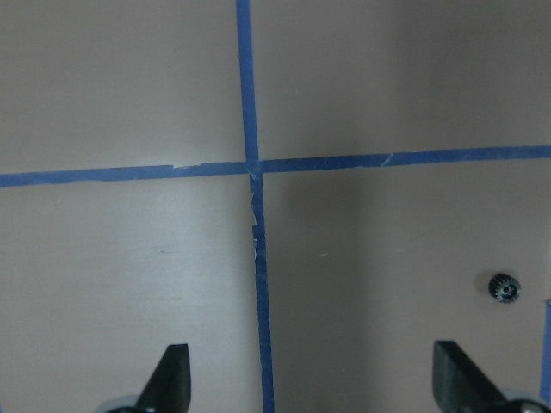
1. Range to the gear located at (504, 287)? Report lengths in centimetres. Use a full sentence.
From where the picture was taken, the gear located at (504, 287) is about 32.1 centimetres away.
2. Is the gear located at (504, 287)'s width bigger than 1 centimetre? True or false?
true
